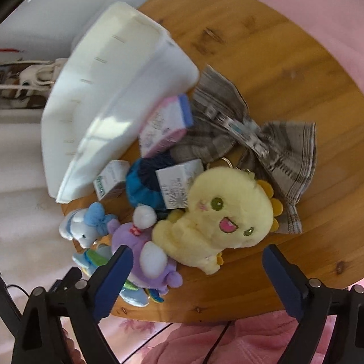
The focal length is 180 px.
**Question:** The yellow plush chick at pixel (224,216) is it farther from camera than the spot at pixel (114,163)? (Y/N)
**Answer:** N

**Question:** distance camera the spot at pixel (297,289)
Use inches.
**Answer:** about 2.3 in

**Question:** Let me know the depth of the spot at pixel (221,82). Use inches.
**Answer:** about 5.8 in

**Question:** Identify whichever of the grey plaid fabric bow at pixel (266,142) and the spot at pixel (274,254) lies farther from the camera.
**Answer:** the grey plaid fabric bow at pixel (266,142)

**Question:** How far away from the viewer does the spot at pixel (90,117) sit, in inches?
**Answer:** about 12.1 in

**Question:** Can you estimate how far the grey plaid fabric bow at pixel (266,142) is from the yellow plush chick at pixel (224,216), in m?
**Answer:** about 0.075 m

